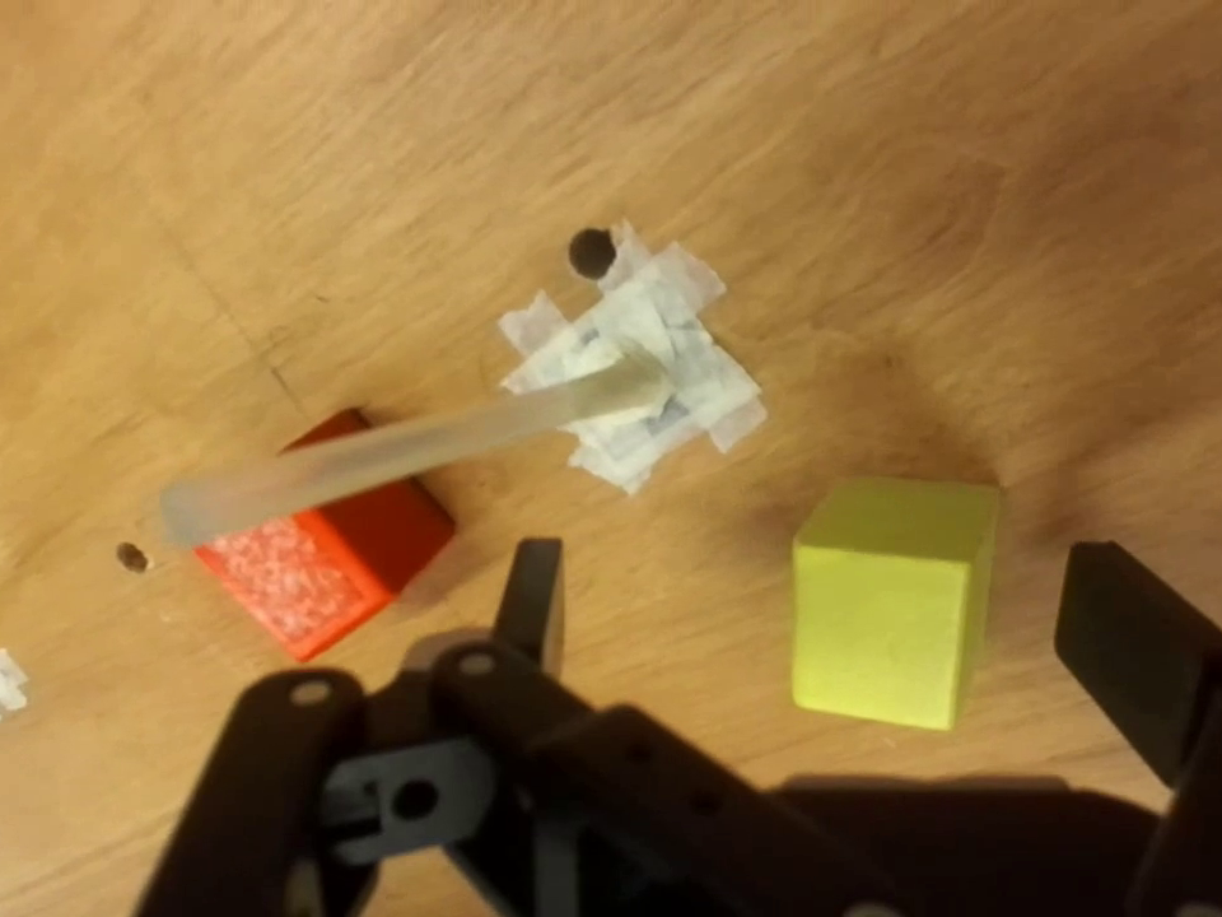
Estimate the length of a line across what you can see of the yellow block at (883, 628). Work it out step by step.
True span: about 4.4 cm
Endpoints: (871, 720), (903, 477)
Apparent span = sqrt((903 - 871)^2 + (720 - 477)^2) = 245 px
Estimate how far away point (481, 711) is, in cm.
10.6
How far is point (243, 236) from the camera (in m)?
0.195
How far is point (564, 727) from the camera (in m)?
0.096
